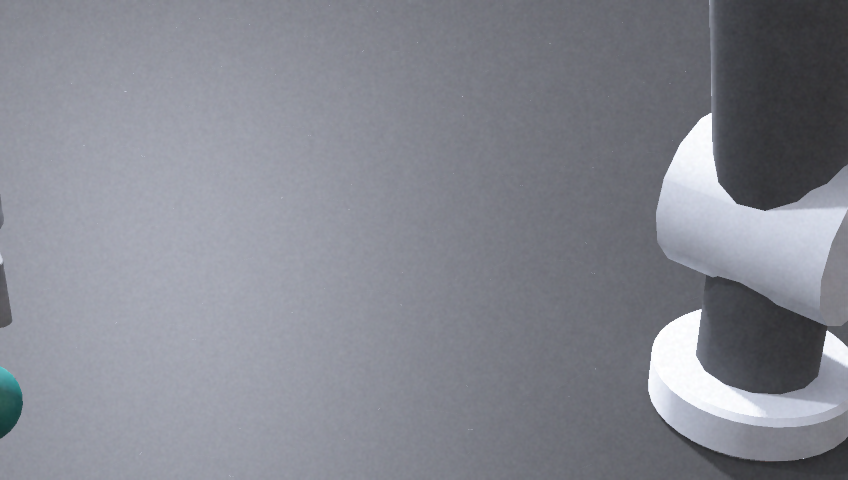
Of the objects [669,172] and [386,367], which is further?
[386,367]

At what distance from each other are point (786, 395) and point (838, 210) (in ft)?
0.488

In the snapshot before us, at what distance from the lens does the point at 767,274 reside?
763 mm

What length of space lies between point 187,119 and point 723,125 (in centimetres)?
67.2

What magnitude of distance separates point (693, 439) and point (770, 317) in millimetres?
97

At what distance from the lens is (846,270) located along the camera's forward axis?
75.9 centimetres

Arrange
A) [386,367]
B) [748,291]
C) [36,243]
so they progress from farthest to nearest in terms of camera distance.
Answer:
[36,243] → [386,367] → [748,291]

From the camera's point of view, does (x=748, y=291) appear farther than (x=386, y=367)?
No

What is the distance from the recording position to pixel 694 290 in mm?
996

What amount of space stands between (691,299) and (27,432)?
1.627 feet

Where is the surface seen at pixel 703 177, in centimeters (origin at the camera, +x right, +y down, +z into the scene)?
(17.1, -3.8, 78.0)

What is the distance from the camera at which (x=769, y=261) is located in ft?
2.478

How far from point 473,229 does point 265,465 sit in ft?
1.111

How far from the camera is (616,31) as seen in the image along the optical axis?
1489 millimetres

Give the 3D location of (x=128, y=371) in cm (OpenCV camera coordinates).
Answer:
(-20.8, 9.3, 90.0)

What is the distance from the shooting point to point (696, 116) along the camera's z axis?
1.281 meters

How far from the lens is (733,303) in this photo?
80.2cm

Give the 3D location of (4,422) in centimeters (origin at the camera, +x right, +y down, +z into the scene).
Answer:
(-21.4, 9.3, 65.2)

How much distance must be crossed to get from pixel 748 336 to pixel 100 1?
1039mm

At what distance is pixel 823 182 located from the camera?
73.9 cm

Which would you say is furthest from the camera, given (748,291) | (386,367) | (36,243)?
(36,243)

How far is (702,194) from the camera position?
2.551 feet

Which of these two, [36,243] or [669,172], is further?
[36,243]
